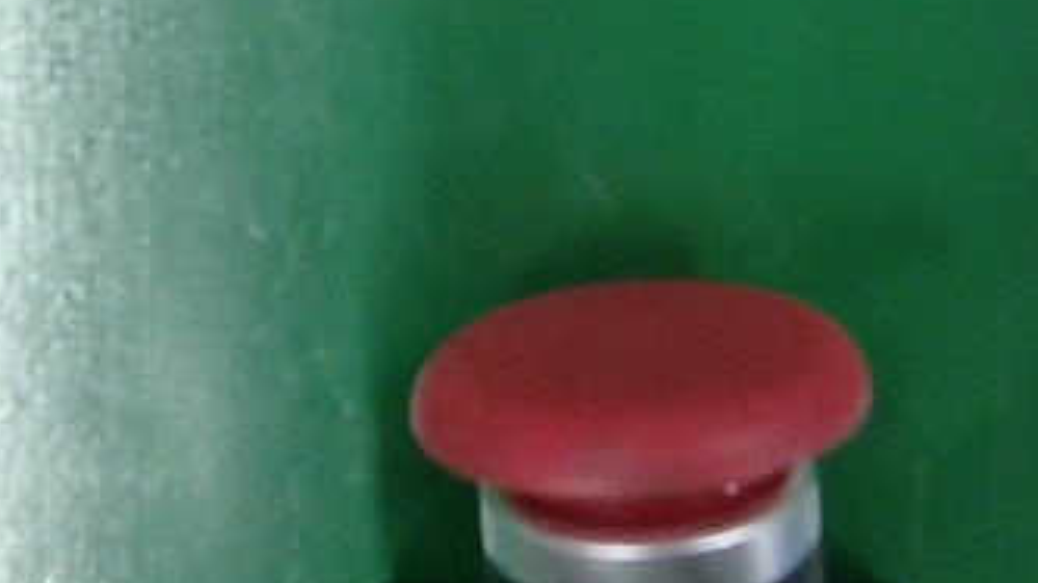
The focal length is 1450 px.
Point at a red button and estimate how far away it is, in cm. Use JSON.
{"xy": [643, 406], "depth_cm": 12.7}
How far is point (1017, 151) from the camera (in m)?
0.145
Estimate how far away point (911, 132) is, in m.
0.145
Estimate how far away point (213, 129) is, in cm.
14.6
